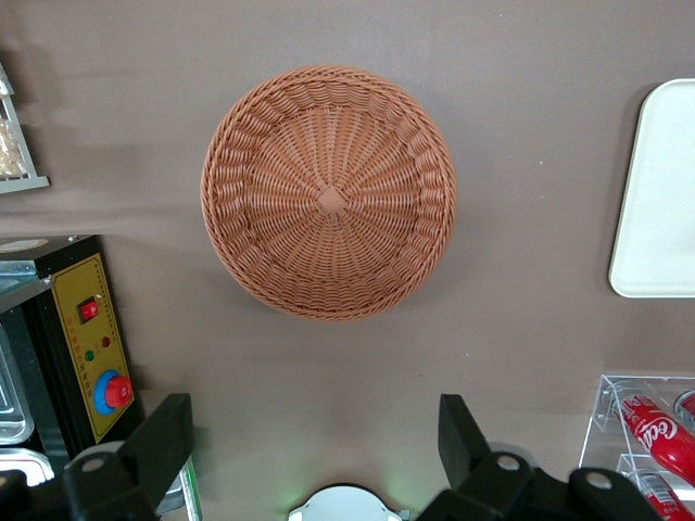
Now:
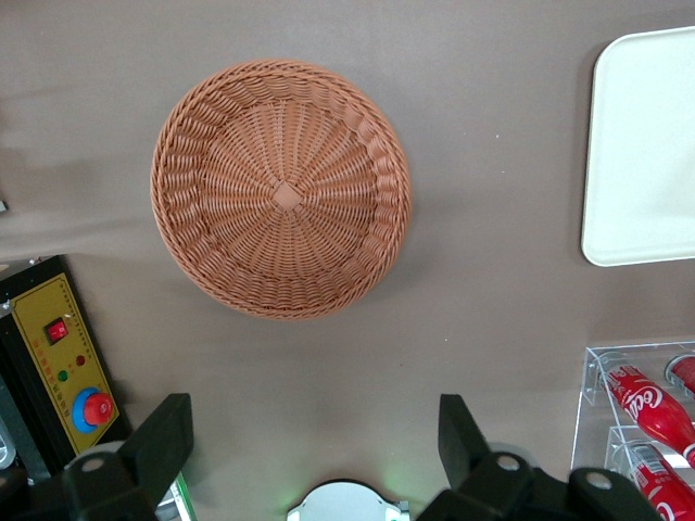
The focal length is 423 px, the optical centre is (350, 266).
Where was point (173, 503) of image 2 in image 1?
[180, 491]
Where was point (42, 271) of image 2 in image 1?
[81, 250]
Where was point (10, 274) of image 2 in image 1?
[53, 249]
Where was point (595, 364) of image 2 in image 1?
[610, 391]
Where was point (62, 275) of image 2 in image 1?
[97, 255]
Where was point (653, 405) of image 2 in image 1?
[668, 436]
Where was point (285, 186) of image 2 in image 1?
[331, 189]
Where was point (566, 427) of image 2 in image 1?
[573, 450]
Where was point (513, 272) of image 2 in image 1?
[539, 295]
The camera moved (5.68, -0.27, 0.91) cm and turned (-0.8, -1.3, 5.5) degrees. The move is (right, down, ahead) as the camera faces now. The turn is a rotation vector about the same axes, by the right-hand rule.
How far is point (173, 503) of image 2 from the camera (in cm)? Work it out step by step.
Match in image 1: (180, 491)
Lens distortion: small
With the camera's turn undone = (180, 491) rotated by (0.8, 1.3, -5.5) degrees = (214, 496)
Parallax in x = 214 - 173 = 41 px
Pixels from centre = 214 - 350 = -136 px
Depth = (focal length * move right - pixels from centre * move ahead) / parallax = (423 * 5.68 - (-136) * 0.91) / 41 = (2402.64 - (-123.76)) / 41 = 2526.4 / 41 = 61.6 cm
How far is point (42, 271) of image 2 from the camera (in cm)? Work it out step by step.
Match in image 1: (81, 250)
Lens distortion: small
With the camera's turn undone = (81, 250) rotated by (0.8, 1.3, -5.5) degrees = (94, 269)
Parallax in x = 94 - 42 = 52 px
Pixels from centre = 94 - 350 = -256 px
Depth = (focal length * move right - pixels from centre * move ahead) / parallax = (423 * 5.68 - (-256) * 0.91) / 52 = (2402.64 - (-232.96)) / 52 = 2635.6 / 52 = 50.7 cm
